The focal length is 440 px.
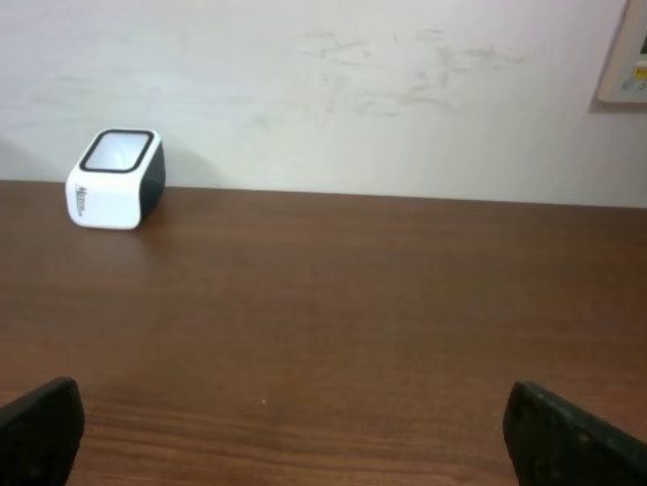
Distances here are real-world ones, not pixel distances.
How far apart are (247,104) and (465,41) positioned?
0.285 meters

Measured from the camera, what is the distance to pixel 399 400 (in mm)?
315

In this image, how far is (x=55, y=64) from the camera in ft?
1.816

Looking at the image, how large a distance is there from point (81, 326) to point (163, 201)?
0.261 m

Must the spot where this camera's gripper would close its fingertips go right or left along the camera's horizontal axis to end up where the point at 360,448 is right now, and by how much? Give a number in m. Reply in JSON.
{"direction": "right", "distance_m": 0.030}

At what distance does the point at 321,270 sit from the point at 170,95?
32.8 centimetres

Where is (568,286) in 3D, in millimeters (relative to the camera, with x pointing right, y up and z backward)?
(245, -44, -457)

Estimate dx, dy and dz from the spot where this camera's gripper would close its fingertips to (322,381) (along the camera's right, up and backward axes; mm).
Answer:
(6, -68, -230)

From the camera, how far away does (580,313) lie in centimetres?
41.9

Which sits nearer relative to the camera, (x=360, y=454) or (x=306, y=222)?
(x=360, y=454)

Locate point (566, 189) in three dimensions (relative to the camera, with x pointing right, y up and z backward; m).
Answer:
(0.342, 0.075, -0.642)

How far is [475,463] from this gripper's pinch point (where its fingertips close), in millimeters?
230

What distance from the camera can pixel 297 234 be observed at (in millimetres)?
524

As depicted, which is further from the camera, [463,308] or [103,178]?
[103,178]

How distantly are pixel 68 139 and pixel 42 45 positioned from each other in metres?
0.126

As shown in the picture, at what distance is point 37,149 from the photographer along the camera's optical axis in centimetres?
61.1

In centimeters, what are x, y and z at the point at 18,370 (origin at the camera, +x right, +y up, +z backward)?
(-23.1, -9.6, -31.2)

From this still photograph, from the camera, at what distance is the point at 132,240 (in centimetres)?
49.0

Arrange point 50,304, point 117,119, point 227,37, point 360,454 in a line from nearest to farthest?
point 360,454 → point 50,304 → point 227,37 → point 117,119

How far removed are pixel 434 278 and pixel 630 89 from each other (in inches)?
14.54

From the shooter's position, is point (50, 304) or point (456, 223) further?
point (456, 223)

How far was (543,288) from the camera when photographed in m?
0.452

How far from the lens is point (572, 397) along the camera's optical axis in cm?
32.9

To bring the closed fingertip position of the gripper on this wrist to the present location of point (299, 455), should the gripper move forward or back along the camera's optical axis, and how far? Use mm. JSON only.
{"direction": "forward", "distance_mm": 176}

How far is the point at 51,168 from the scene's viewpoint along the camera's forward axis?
0.625 metres

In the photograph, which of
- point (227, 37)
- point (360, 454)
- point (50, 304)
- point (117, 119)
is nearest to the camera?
point (360, 454)

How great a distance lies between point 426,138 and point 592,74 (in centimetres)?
21.0
